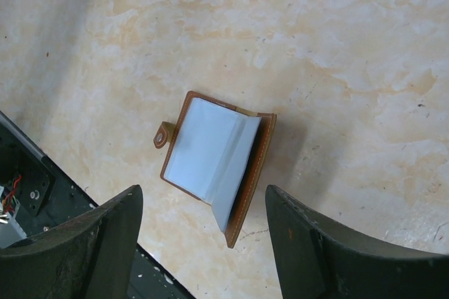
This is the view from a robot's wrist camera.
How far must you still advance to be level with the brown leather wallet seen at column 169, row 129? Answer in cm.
13.2

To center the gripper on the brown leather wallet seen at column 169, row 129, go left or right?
left

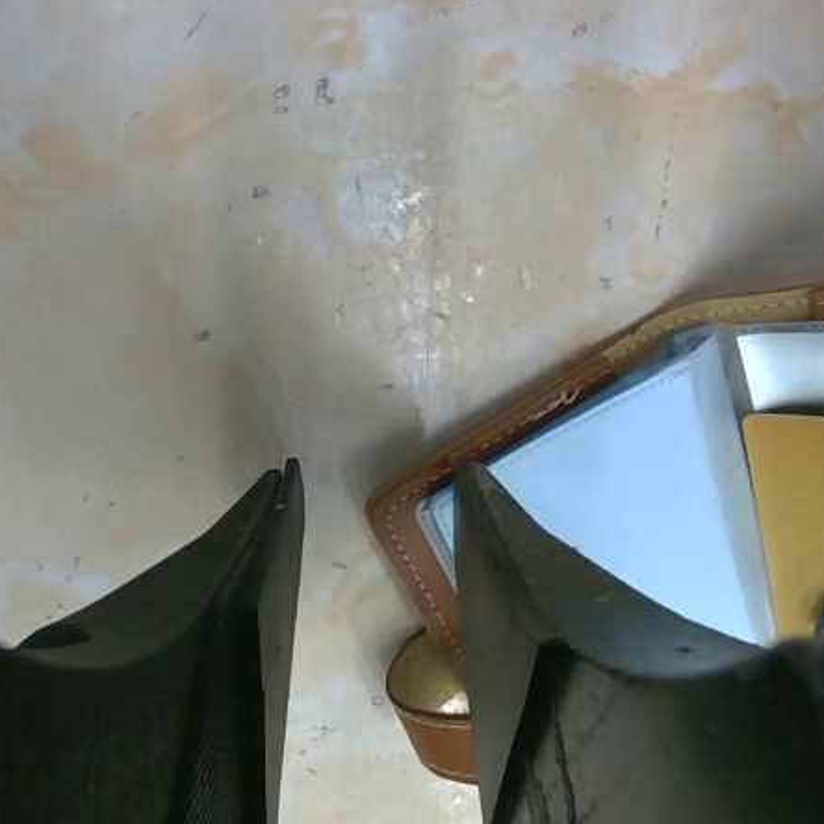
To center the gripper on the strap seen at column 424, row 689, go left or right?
right

